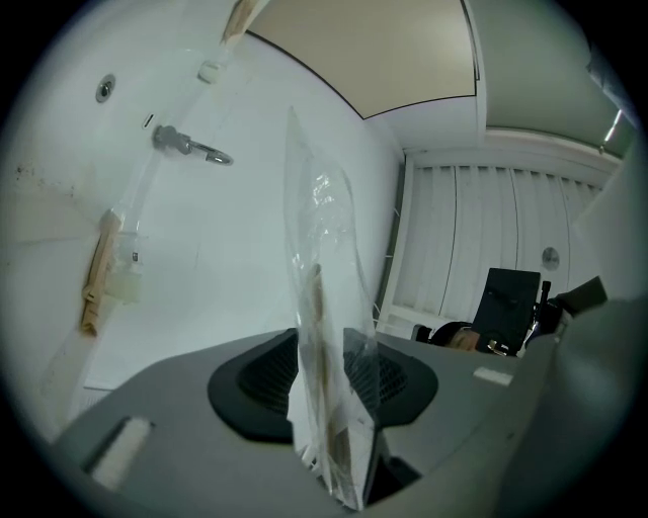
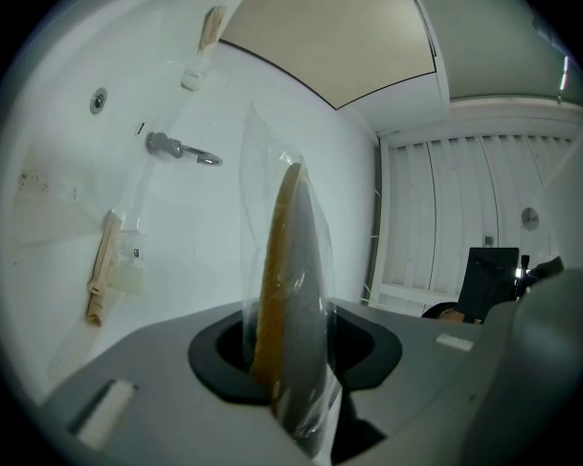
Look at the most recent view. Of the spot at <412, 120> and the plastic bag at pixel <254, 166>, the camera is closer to the plastic bag at pixel <254, 166>.
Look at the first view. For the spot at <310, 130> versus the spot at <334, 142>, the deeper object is the spot at <334, 142>.
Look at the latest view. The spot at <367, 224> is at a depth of 144 cm.
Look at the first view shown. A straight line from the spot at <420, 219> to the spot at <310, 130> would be 153 cm long.
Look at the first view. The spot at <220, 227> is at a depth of 48 cm.
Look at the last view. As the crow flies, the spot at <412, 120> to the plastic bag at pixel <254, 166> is 198 cm.
